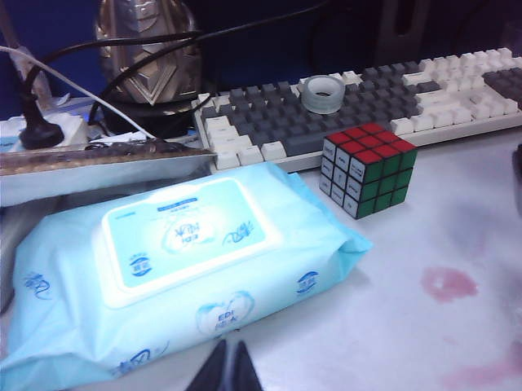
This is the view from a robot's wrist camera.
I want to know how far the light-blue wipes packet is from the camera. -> Around 8.3 inches
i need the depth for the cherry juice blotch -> Around 10.4 inches
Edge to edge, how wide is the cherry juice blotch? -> Around 1.5 inches
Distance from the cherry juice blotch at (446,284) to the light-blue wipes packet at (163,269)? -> Around 7.6 inches
